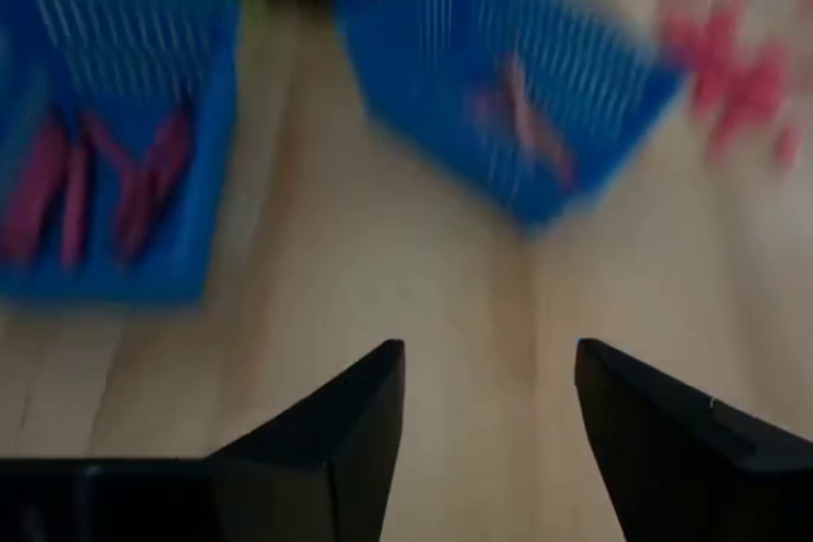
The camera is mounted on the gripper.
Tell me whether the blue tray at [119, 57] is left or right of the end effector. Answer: Left
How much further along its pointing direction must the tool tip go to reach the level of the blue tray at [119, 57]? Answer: 6.6 in
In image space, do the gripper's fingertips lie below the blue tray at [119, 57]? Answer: Yes
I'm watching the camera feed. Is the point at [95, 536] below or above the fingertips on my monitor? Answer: Below
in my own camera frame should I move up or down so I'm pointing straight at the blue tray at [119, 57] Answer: Up
